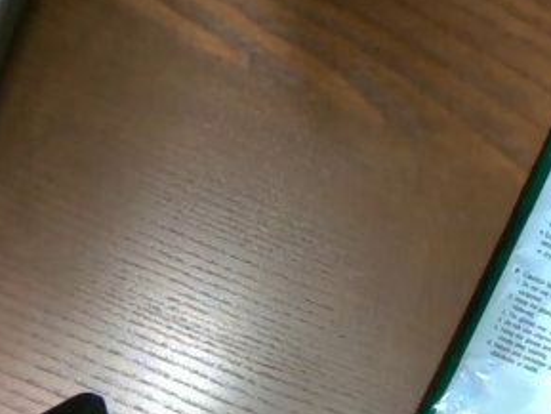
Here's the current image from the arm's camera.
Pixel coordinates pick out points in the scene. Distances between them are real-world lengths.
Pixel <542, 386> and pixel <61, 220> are 20.6 centimeters apart.
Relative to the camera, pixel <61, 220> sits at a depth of 25.9 centimeters.
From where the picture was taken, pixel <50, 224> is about 25.9 centimeters away.
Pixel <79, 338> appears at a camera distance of 26.5 centimeters.
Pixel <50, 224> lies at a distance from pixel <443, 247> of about 15.6 centimeters.
